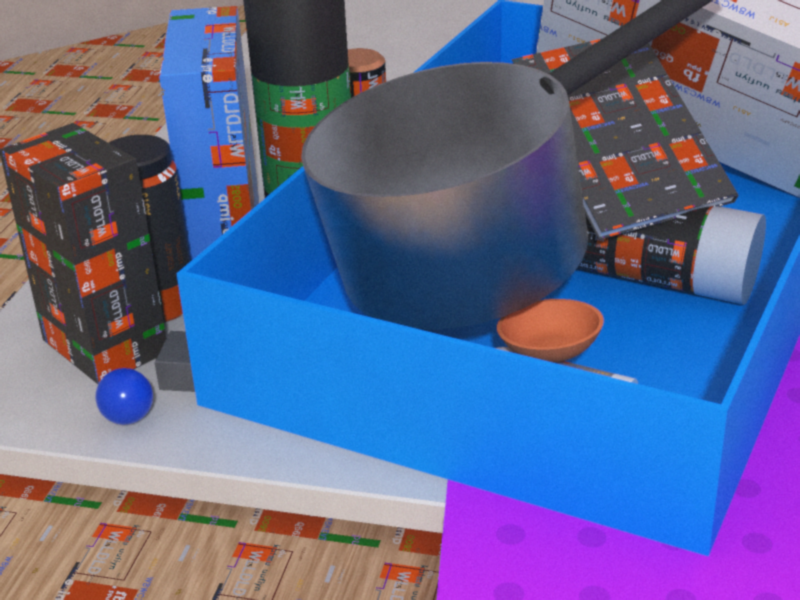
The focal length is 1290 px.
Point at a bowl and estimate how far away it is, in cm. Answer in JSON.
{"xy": [551, 329], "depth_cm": 97.0}
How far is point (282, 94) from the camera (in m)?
1.124
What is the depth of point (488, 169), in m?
1.066
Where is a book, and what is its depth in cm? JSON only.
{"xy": [636, 145], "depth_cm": 107.9}
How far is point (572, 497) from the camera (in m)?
0.866
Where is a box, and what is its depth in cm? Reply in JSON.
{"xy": [208, 121], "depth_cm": 106.4}
